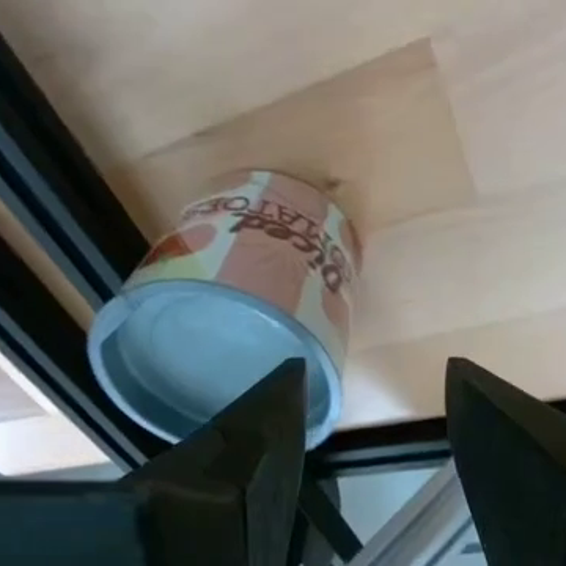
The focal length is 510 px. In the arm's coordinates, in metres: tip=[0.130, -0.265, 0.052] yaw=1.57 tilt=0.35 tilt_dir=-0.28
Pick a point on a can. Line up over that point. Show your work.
Can: at (282, 249)
Where the gripper would land: (380, 219)
Offset right in the picture ≈ -0.024 m
Offset up in the picture ≈ 0.011 m (measured parallel to the ground, though from here the point appears below the landing spot)
Picture right, in the arm's axes = (cos(yaw), sin(yaw)) = (cos(1.57), sin(1.57)) = (0.001, 1.000)
Picture up, in the arm's axes = (-sin(yaw), cos(yaw)) = (-1.000, 0.001)
Move = offset right · picture right + offset up · picture up = -0.024 · (0.001, 1.000) + 0.011 · (-1.000, 0.001) = (-0.011, -0.024) m
Target = tip + move = (0.130, -0.265) + (-0.011, -0.024) = (0.119, -0.289) m
Distance to move = √((-0.011)² + (-0.024)²) = 0.026 m
Lined up before the move (within 0.02 m)? 0.026 ≥ 0.02, so no
